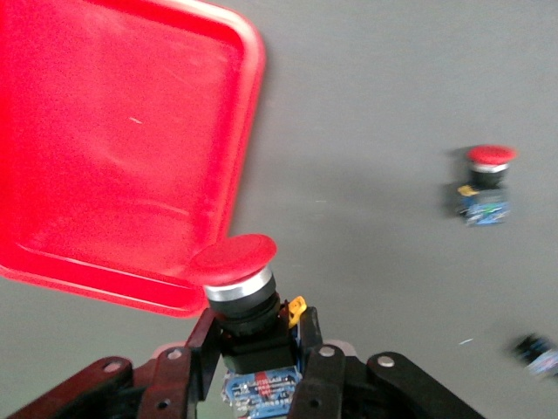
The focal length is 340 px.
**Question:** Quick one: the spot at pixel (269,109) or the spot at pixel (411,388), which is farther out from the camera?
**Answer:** the spot at pixel (269,109)

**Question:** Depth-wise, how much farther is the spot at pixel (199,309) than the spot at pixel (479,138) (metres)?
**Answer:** ~0.066 metres

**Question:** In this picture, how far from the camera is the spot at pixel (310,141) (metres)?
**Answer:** ~0.344 metres

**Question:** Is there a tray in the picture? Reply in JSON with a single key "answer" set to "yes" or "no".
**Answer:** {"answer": "yes"}

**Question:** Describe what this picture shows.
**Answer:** A black gripper holds a push button with a red mushroom-shaped cap next to a red tray on a grey surface, with another similar button and a partly visible object off to the right.

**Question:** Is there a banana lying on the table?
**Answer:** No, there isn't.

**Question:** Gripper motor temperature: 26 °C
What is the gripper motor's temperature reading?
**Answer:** 26 °C

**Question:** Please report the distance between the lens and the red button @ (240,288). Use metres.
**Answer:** ~0.130 metres

